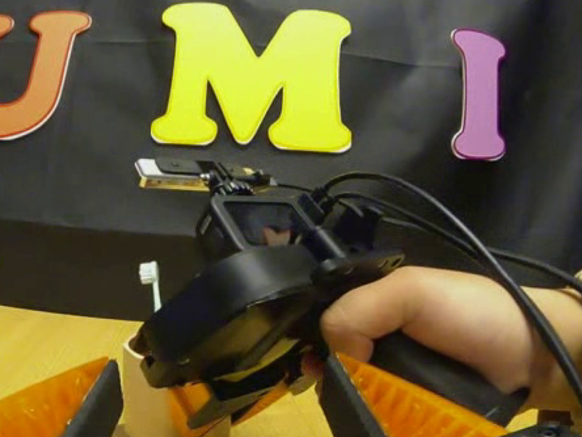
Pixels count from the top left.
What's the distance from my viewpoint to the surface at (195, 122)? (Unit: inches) 25 inches.
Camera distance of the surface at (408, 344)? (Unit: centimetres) 16 centimetres.
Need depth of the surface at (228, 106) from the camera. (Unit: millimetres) 658 millimetres.
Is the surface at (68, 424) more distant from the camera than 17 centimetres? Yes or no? No.
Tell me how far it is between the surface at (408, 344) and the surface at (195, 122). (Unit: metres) 0.57 metres.
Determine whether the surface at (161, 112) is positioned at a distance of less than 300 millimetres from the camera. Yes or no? No.
